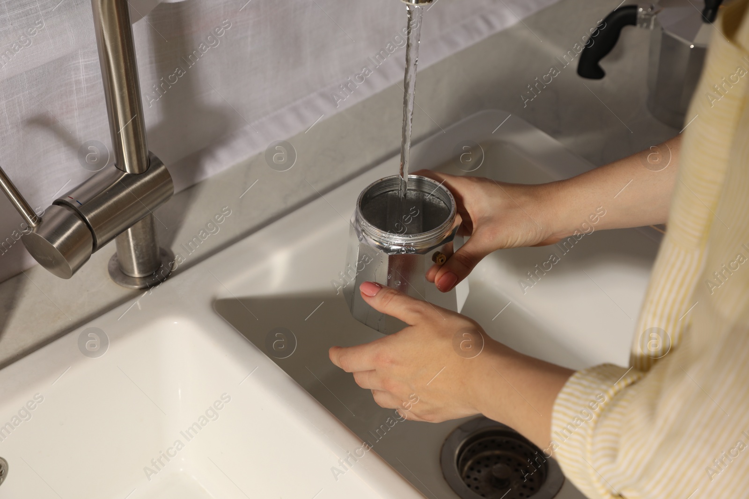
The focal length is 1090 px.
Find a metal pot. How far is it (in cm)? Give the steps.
Pixel: (401, 245)
Endpoints: (379, 330), (419, 177)
Apparent size = √((419 - 379)² + (330 - 177)²) = 158 px
Actual size ≈ 11.0 cm
Depth = focal length × actual size / apparent size = 1090 × 11.0 / 158 = 75.9 cm
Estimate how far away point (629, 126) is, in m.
1.034
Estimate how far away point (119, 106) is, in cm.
69.1
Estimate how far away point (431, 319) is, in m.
0.698
